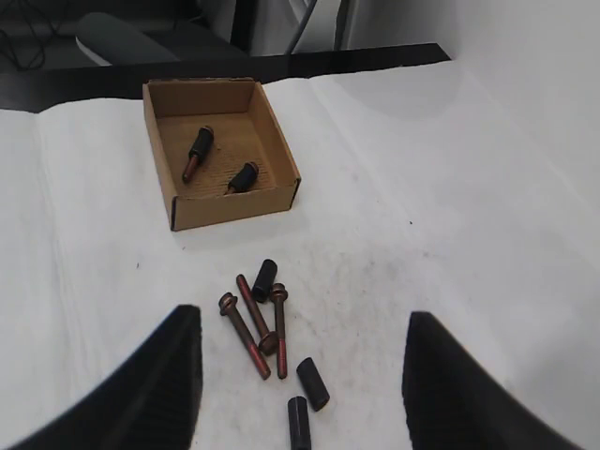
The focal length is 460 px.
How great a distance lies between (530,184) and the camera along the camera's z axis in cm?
63.0

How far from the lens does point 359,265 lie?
1.519 feet

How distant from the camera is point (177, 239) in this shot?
1.410ft

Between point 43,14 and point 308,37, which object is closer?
point 308,37

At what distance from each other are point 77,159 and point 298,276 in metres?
0.248

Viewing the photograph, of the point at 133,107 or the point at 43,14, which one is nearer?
the point at 133,107

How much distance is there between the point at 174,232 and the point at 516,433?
390mm

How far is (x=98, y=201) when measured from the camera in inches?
17.21

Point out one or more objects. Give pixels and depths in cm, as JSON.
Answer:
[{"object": "box", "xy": [220, 208], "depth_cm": 43.4}, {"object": "bolts", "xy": [255, 320], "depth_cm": 38.7}]

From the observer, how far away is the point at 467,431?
81 mm

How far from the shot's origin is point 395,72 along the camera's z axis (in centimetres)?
74.3

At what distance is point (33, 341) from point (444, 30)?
75.4 centimetres

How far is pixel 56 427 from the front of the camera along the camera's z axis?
0.072 m

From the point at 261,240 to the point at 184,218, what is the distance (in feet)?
0.251

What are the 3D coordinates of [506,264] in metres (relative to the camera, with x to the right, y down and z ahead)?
(0.229, 0.066, 0.519)

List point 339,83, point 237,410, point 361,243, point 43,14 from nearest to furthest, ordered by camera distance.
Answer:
1. point 237,410
2. point 361,243
3. point 339,83
4. point 43,14

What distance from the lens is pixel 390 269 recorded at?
0.471m

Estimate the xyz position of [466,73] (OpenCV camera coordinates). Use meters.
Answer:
(0.277, -0.220, 0.781)
